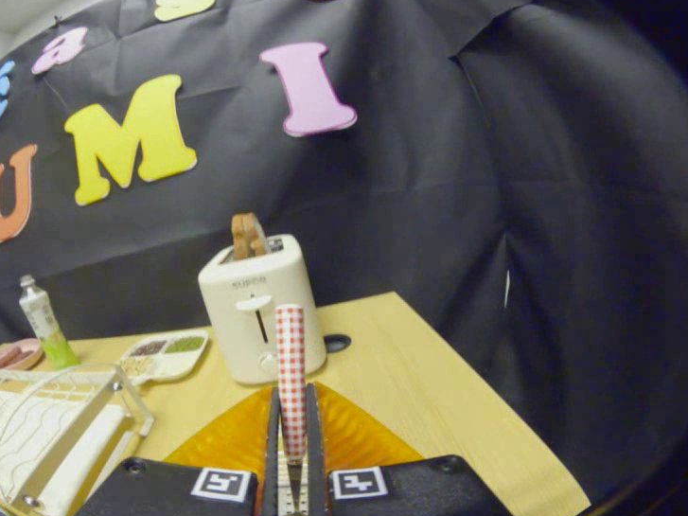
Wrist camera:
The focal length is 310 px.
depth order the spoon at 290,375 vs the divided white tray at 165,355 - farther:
The divided white tray.
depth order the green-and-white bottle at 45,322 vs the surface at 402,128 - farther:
The surface at 402,128.
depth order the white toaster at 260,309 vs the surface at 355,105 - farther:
The surface at 355,105.
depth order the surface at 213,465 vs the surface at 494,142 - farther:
The surface at 494,142.
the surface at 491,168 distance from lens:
677mm.
